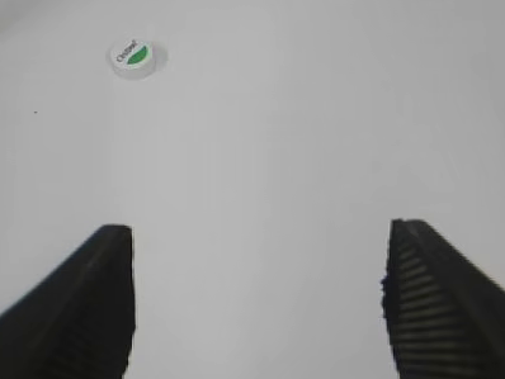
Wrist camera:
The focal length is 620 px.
Question: Work out how far the white cap is from the camera's viewpoint. (Unit: centimeters) No need to be exact. Don't use digits.
Answer: forty-five centimetres

Question: How wide is the white cap where the fingers would close on it? (Unit: centimeters) No need to be exact. Don't use digits.
Answer: three centimetres

